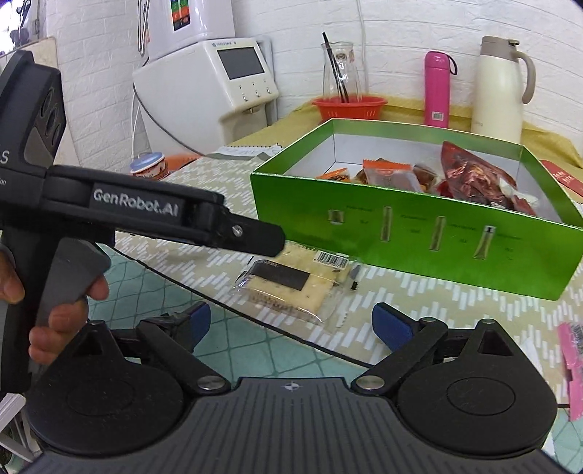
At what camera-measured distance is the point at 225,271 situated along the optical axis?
22.4 cm

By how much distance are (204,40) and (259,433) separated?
30.27 inches

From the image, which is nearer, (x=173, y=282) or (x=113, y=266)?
(x=173, y=282)

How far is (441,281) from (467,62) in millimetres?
622

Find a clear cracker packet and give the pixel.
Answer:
(295, 280)

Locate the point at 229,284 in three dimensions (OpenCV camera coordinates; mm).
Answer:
(-50, 37, 210)

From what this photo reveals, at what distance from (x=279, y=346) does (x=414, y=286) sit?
0.347 ft

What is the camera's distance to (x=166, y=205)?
9.8 cm

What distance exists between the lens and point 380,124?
12.79 inches

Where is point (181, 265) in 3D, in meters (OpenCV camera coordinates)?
(-0.102, 0.026, 0.234)

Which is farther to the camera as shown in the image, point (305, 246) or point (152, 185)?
point (305, 246)

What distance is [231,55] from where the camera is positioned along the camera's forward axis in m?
0.60

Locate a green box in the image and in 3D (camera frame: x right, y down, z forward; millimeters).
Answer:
[418, 233], at (85, -3, 171)

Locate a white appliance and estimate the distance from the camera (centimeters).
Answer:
[215, 87], 59.6 centimeters

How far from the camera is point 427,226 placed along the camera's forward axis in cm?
16.5

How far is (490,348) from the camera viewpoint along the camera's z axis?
69 millimetres

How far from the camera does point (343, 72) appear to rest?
1.767 ft

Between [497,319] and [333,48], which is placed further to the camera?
[333,48]

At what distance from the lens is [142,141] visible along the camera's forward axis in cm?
88.7

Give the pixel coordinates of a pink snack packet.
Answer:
(573,360)

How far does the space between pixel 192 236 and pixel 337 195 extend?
110 millimetres
